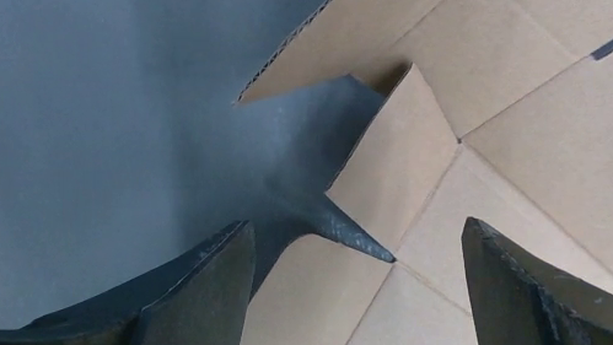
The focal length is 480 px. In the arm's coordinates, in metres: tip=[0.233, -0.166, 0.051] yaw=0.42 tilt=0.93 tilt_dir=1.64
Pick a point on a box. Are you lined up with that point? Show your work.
Box: pixel (557, 15)
Where the gripper would land if lowered vertically: (317, 219)
Gap right in the picture ≈ 0.057 m
Gap up in the picture ≈ 0.067 m
Picture right, in the arm's axes = (cos(yaw), sin(yaw)) = (cos(0.42), sin(0.42)) = (0.913, 0.408)
Picture up, in the arm's axes = (-sin(yaw), cos(yaw)) = (-0.408, 0.913)
Move = gap right × picture right + gap up × picture up = 0.057 × (0.913, 0.408) + 0.067 × (-0.408, 0.913) = (0.025, 0.084) m
Goal = tip + move = (0.233, -0.166) + (0.025, 0.084) = (0.258, -0.082) m
Distance to move = √(0.025² + 0.084²) = 0.088 m
Lined up (within 0.02 m)? 0.088 ≥ 0.02, so no
